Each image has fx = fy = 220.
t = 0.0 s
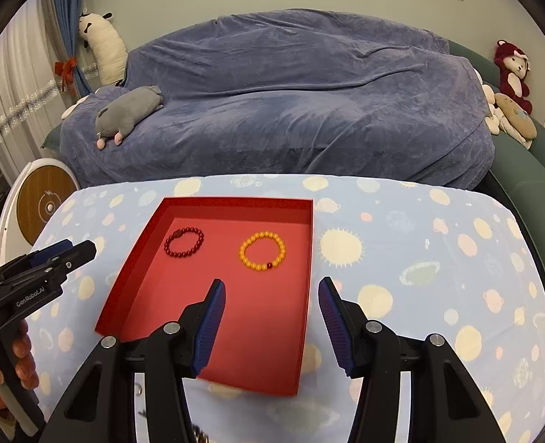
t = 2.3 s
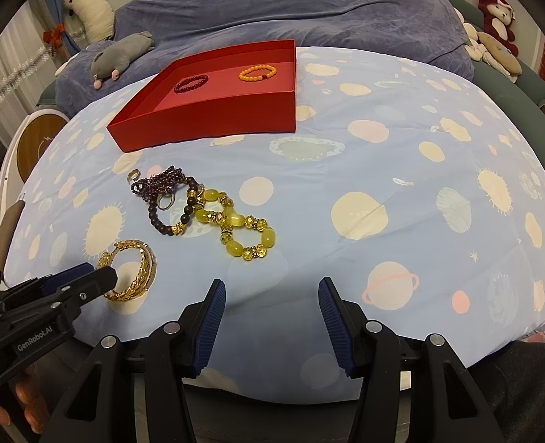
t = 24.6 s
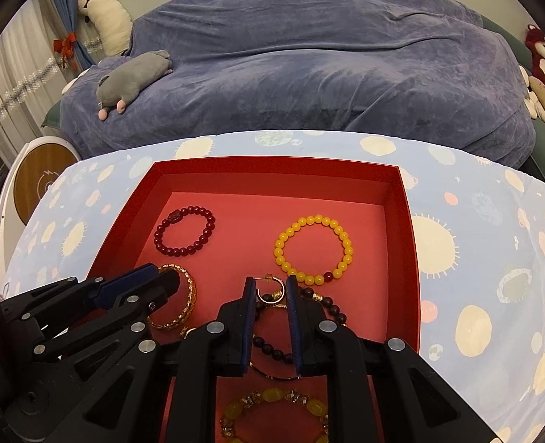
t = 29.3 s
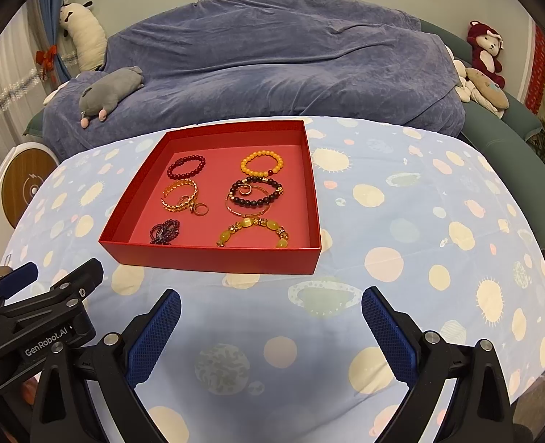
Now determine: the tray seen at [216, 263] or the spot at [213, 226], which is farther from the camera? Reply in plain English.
That's the spot at [213, 226].

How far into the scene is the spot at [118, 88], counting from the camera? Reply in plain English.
The camera is 79.0 centimeters from the spot at [118, 88].

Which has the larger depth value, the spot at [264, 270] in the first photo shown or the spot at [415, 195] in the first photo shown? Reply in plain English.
It would be the spot at [415, 195] in the first photo shown.

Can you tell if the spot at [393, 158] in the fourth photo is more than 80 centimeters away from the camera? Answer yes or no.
no

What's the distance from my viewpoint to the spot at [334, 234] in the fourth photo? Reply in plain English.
25.3 centimeters from the camera.

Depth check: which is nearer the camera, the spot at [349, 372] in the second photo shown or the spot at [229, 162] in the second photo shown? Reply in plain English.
It's the spot at [349, 372] in the second photo shown.

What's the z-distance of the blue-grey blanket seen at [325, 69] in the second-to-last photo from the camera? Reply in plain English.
I'd say 57.8 centimeters.

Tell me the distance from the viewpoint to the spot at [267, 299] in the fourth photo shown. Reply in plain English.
Looks like 20.9 centimeters.

